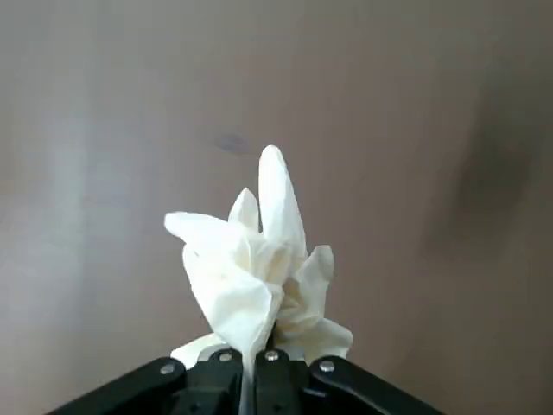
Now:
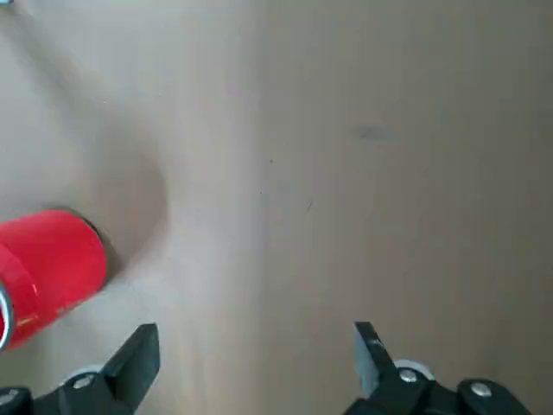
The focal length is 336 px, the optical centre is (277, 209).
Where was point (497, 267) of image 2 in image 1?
[365, 342]
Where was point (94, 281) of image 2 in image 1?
out of view
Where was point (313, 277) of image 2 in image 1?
[130, 318]
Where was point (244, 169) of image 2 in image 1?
[44, 159]
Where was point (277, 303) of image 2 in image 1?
[81, 346]
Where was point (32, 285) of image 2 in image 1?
out of view
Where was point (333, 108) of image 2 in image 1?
[175, 95]
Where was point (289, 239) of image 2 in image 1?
[101, 265]
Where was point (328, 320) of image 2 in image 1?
hidden
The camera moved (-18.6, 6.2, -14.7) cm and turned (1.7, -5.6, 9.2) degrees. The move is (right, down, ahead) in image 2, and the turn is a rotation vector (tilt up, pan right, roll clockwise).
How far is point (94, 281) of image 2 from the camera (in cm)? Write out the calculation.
Match in image 1: out of view, so can't triangulate
Depth by eye ≈ 58.9 cm
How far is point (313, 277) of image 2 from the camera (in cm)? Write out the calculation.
Match in image 1: (130, 318)
Lens distortion: small
Without the rotation = (130, 318) rotated by (-1.7, 5.6, -9.2) degrees = (185, 344)
Parallax in x = 185 - 313 = -128 px
Pixels from centre = 185 - 277 = -92 px
Depth = (focal length · move right - pixels from centre · move ahead) / parallax = (336 · (-18.6) - (-92) · (-14.7)) / (-128) = (-6249.6 - 1352.4) / (-128) = -7602 / (-128) = 59.4 cm
